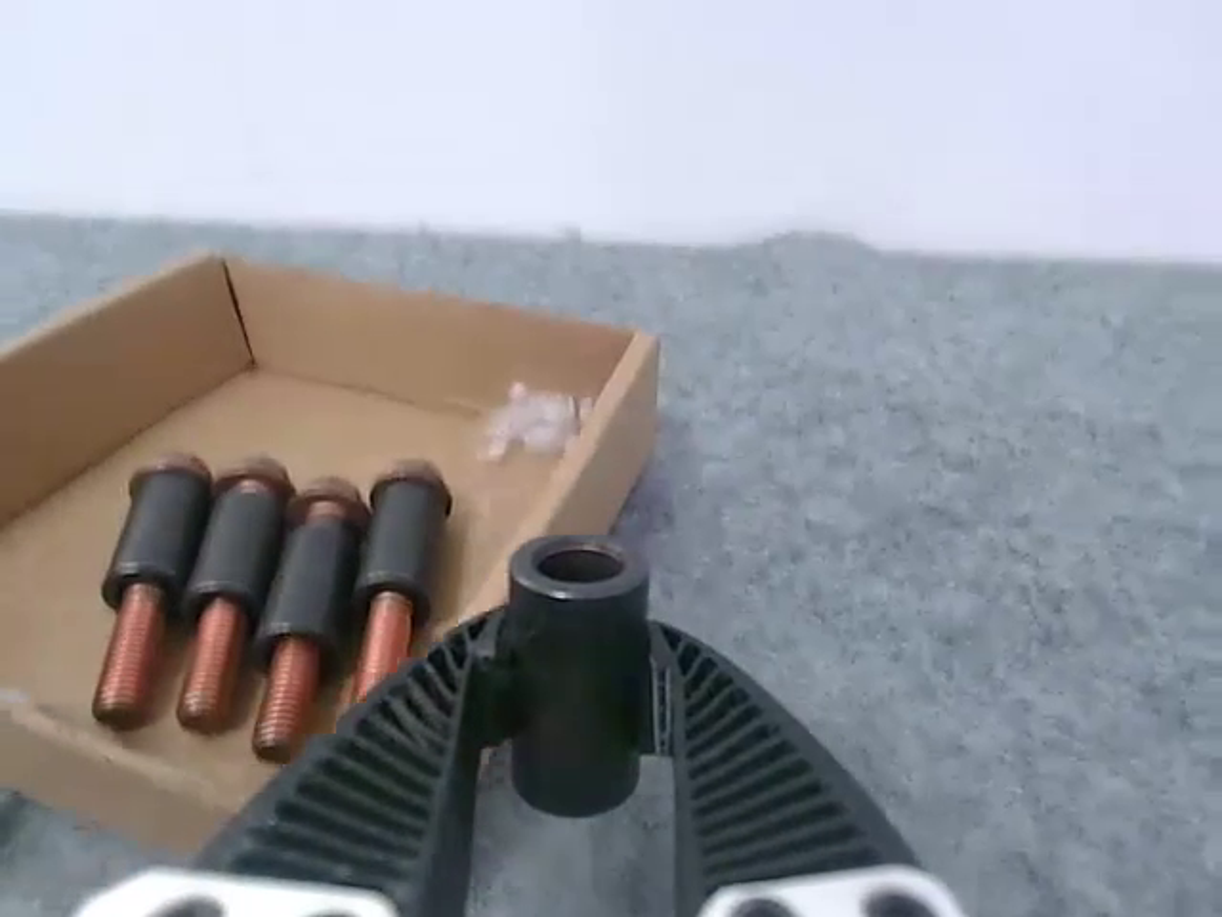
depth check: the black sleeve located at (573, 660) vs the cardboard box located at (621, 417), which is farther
the cardboard box

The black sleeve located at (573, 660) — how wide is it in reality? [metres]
0.018 metres

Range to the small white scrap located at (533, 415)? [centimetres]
25.5 centimetres

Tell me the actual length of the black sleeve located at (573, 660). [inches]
1.5 inches

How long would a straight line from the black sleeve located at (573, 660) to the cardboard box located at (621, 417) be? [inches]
4.5 inches

